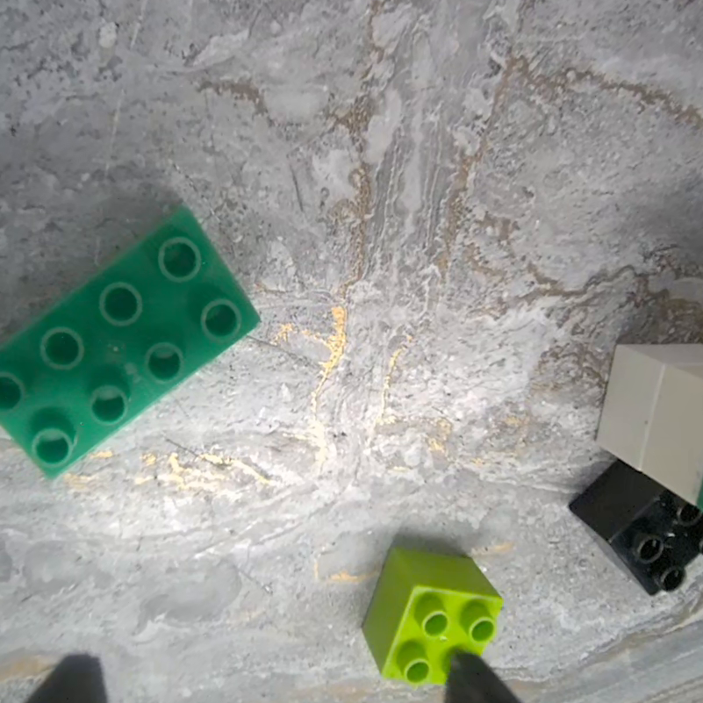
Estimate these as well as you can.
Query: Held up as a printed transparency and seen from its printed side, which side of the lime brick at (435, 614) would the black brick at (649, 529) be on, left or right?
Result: right
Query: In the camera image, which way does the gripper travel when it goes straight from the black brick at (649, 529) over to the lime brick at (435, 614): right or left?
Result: left
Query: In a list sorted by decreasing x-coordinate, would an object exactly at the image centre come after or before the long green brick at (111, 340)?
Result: before
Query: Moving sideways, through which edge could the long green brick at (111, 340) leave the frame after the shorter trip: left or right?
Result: left
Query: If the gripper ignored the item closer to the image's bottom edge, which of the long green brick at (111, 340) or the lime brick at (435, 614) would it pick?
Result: the long green brick
